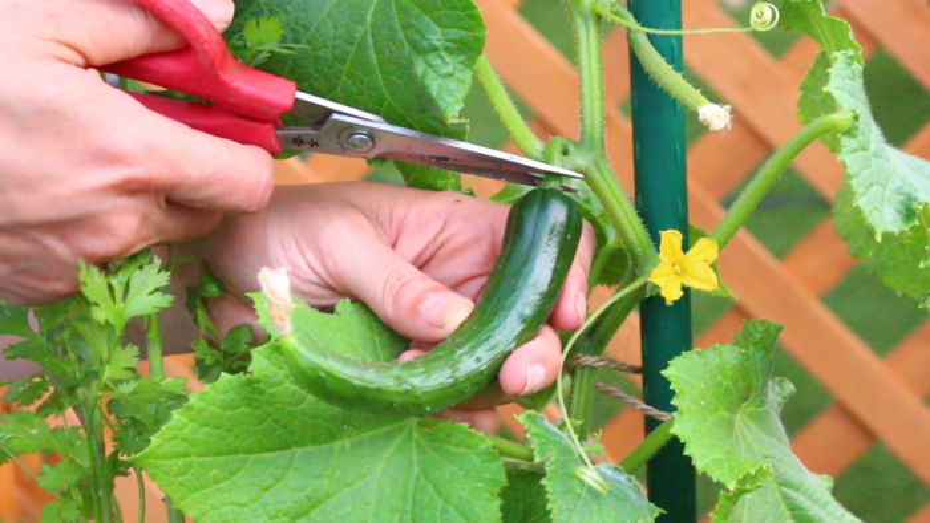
* **the leaf stem at (x=773, y=174) to the metal scissor blade at (x=416, y=149) straight line (cm):** 13.9
* **the cucumber at (x=477, y=335) observed depth (cm):** 51.3
* **the leaf stem at (x=773, y=174) range from camera (cm):** 55.4
* **true distance the cucumber at (x=477, y=335) to point (x=106, y=356) (cm):** 13.4
* **point (x=205, y=178) observed depth (cm):** 52.0
* **the metal scissor blade at (x=416, y=149) depth (from camera) (cm):** 56.6
